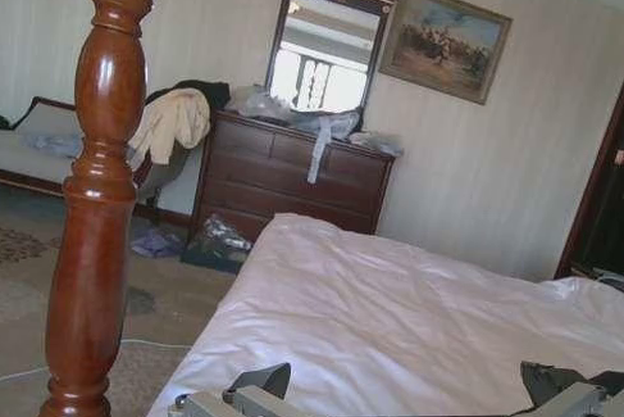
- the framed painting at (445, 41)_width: 80 centimetres
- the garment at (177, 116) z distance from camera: 278 centimetres
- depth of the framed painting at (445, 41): 356 centimetres
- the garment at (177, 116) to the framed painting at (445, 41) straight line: 191 centimetres
